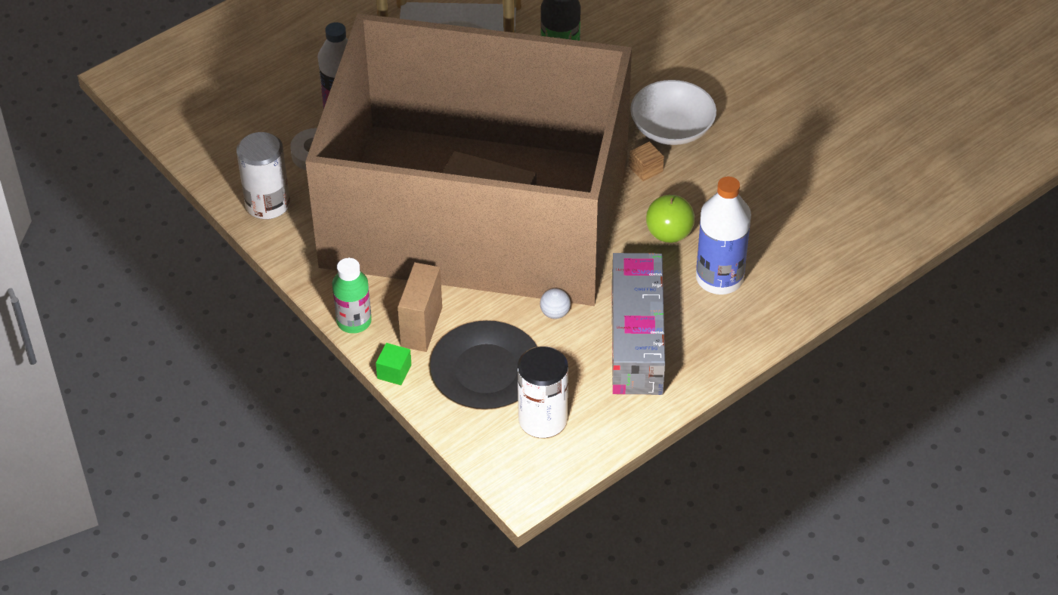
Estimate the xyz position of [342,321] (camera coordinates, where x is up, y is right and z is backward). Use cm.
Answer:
(-3.3, -25.8, -294.0)

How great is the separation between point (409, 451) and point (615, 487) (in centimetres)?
36.0

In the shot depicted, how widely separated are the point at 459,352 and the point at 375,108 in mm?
462

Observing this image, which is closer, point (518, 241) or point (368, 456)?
point (518, 241)

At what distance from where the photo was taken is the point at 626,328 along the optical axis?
2.866m

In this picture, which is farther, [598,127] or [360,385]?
[360,385]

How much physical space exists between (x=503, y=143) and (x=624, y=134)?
0.205 metres

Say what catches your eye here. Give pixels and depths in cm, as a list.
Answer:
- can (542,391): 275.3 cm
- bottle (351,297): 289.6 cm

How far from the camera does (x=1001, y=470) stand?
361.6 centimetres

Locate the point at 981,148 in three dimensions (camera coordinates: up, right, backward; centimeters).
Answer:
(22.4, 67.9, -317.9)

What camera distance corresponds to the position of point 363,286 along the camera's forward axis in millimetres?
2899

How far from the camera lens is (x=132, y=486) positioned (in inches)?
141.83

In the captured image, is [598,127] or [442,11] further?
[442,11]

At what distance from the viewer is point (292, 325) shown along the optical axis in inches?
150.79

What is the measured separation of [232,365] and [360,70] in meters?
0.876

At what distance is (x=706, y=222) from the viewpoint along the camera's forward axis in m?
2.905

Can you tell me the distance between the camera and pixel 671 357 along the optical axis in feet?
9.593

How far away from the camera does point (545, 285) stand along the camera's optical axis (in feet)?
9.744
